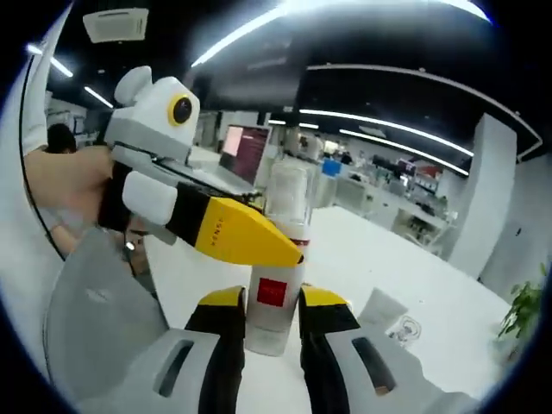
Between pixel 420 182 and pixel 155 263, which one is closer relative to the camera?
pixel 155 263

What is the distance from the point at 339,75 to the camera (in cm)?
278.8

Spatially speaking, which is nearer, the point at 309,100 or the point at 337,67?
the point at 337,67

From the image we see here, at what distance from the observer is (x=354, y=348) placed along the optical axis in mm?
47

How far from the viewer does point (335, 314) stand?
74mm

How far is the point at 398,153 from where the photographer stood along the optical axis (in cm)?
412.9

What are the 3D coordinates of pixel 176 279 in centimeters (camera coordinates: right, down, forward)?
(-23.0, 17.3, 36.8)

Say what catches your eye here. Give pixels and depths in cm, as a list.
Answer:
- small white box [392,317]: 17.2 cm
- white bottle [278,276]: 9.0 cm

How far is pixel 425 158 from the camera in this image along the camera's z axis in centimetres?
361.4

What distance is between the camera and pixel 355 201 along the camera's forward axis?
6.413ft

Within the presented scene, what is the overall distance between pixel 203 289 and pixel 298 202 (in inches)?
14.84

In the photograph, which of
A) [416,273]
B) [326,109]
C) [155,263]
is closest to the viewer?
[155,263]

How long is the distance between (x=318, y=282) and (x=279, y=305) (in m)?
0.43

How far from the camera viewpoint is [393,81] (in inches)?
85.91

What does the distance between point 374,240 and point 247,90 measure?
0.90 metres

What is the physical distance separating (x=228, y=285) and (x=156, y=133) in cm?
38.0

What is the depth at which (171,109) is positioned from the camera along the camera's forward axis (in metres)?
0.11

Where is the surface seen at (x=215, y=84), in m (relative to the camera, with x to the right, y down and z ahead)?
(-0.308, -0.660, 0.778)
